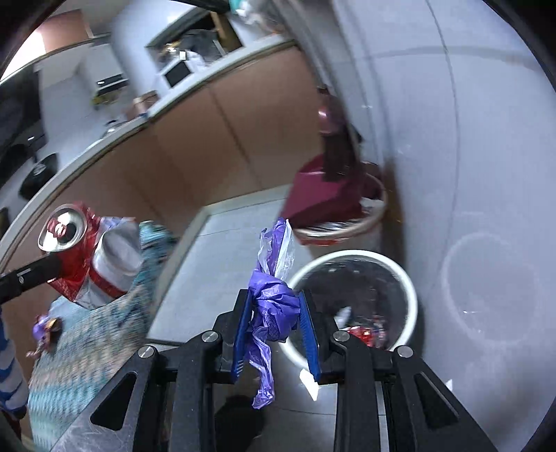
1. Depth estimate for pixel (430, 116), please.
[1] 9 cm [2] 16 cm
2
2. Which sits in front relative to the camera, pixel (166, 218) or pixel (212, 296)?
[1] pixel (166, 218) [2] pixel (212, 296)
2
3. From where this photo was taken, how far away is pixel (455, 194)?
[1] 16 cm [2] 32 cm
1
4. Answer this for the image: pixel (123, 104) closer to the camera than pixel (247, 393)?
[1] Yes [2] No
2
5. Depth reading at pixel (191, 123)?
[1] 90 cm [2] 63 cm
1
